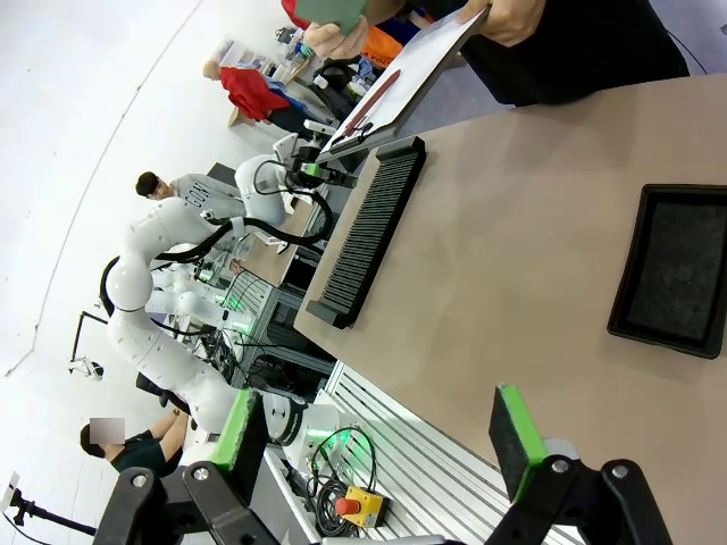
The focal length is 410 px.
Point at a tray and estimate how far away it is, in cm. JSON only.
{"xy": [676, 271], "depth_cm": 35.5}
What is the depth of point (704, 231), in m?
0.34
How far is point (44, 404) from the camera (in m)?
3.49
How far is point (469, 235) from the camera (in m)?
0.70
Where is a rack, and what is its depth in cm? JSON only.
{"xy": [369, 227], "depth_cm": 97.3}
